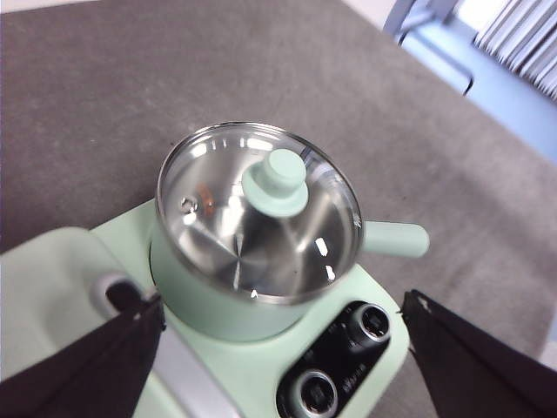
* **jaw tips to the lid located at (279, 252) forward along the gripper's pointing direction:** 14.3 cm
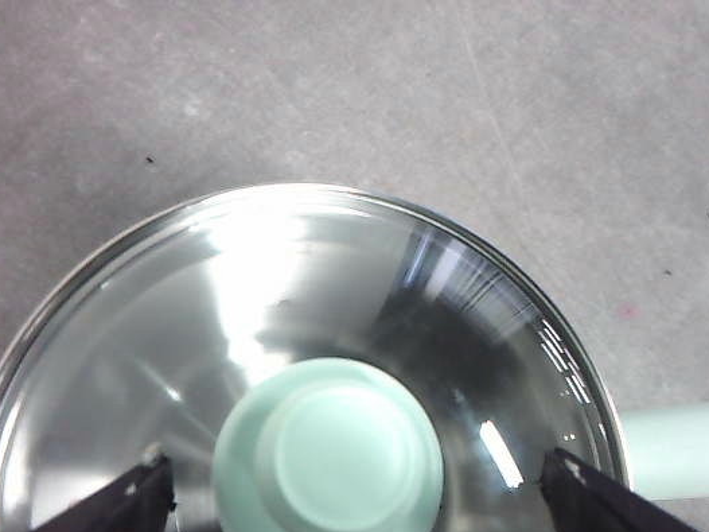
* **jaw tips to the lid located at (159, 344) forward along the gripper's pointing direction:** 4.1 cm
